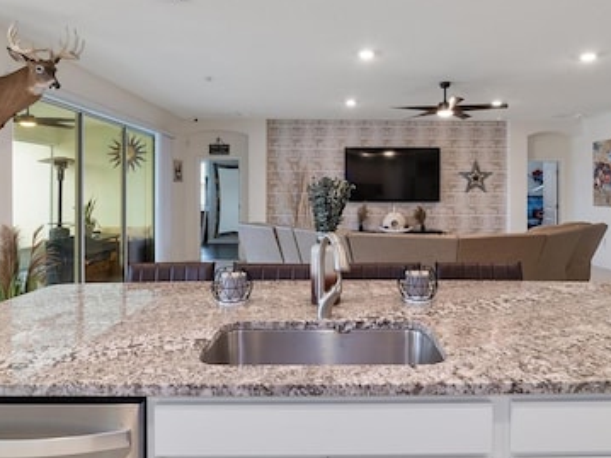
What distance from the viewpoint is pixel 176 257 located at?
774 cm

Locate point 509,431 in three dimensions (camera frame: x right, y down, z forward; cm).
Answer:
(47, 46, 106)

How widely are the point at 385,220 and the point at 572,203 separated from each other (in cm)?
347

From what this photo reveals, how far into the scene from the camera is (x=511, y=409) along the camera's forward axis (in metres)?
1.06

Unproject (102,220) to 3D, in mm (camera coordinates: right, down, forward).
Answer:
(-2387, -123, 5660)

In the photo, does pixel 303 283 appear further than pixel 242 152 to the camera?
No

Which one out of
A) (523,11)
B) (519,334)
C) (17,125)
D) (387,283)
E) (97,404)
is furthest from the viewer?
(17,125)

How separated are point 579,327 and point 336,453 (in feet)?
2.79

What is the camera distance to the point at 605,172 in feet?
22.9

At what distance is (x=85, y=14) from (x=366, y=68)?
2486 millimetres

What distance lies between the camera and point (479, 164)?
7.86 m

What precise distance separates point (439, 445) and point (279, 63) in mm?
3936

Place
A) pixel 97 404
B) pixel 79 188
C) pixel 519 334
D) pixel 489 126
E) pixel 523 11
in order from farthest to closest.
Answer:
1. pixel 489 126
2. pixel 79 188
3. pixel 523 11
4. pixel 519 334
5. pixel 97 404

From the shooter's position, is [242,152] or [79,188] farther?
[242,152]

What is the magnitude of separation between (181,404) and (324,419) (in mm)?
322

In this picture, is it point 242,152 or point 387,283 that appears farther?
point 242,152

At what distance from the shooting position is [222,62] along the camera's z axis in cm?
431

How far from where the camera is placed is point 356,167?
789 centimetres

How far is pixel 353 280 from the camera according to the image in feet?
7.83

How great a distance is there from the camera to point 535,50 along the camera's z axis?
376 centimetres

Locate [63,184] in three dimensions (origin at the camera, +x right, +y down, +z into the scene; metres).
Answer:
(-2.40, -0.46, 4.77)

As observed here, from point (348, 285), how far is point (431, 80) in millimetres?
3600

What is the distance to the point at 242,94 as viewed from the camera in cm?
583
